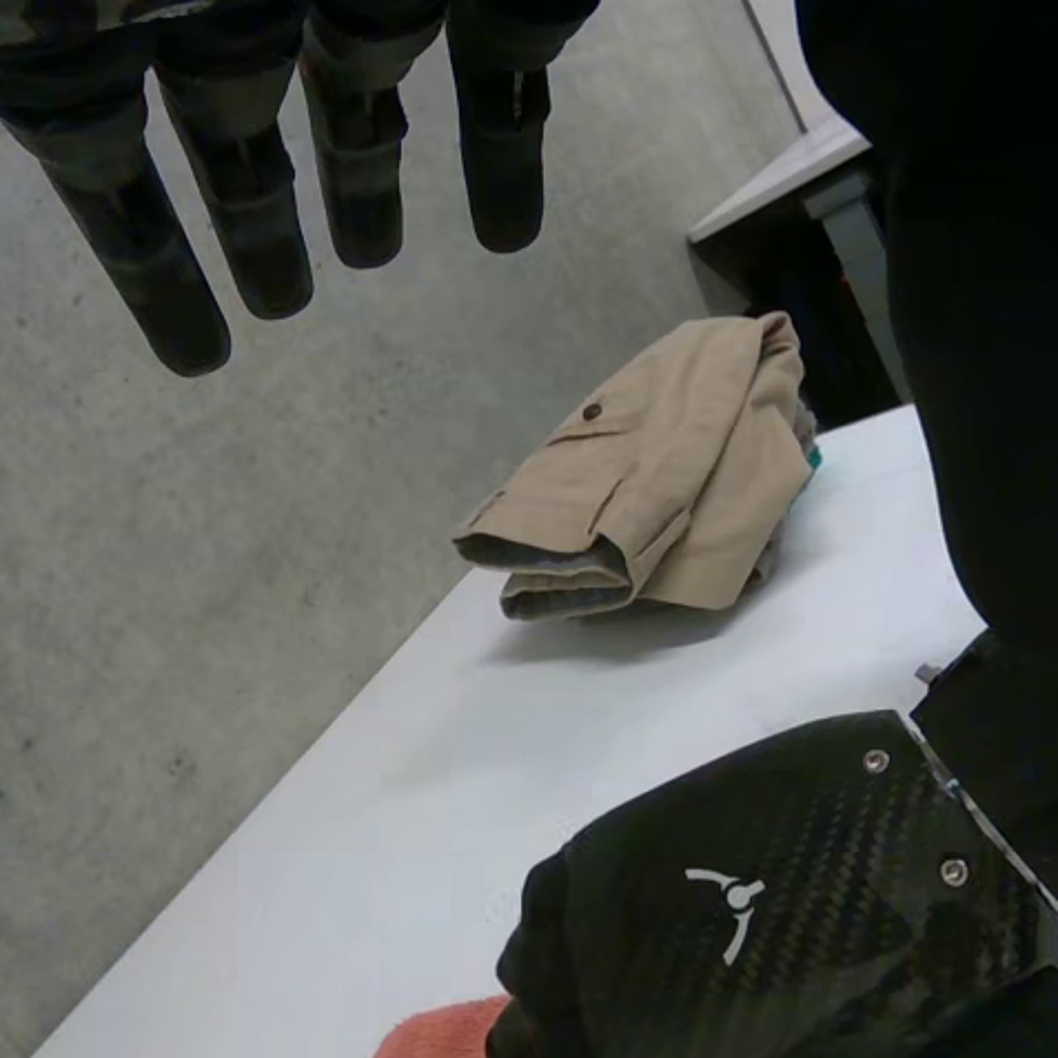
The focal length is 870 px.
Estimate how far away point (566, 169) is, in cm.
145.1
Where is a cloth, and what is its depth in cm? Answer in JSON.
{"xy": [657, 497], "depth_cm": 54.2}
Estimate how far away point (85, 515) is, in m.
0.719
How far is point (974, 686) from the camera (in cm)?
18.5
